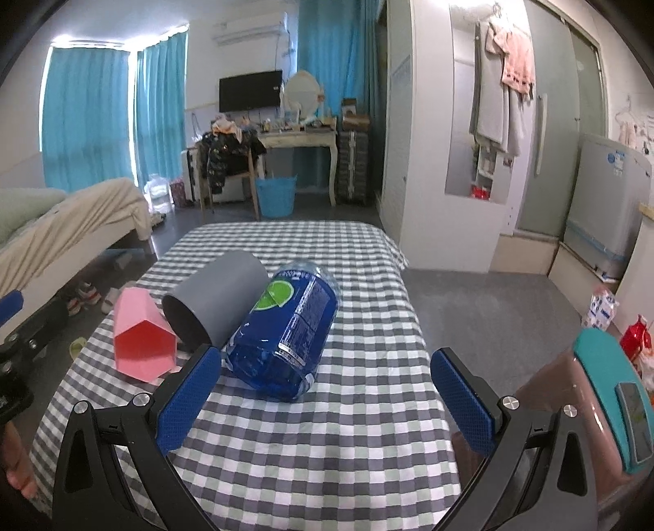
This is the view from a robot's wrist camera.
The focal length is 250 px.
Checking: how far is the surface at (350, 354) from my camera right now? A rough figure will do. -> roughly 0.22 meters
Which is at less depth: the surface at (228, 320) or the surface at (322, 449)? -> the surface at (322, 449)
Tell me how far into the scene the surface at (170, 139) sits, measured from the camera. A rough figure will do. -> roughly 2.43 meters
Check if the surface at (417, 186) is closer to camera than the surface at (200, 182). -> yes
the depth at the surface at (332, 197)? A rough figure will do. -> roughly 2.26 meters
Please compute the straight-line distance between the surface at (228, 320) and the surface at (350, 354). A rough figure will do. -> roughly 0.11 meters
Now find how far the surface at (332, 197) is from the surface at (417, 186). A rough figure will do. -> roughly 1.27 meters
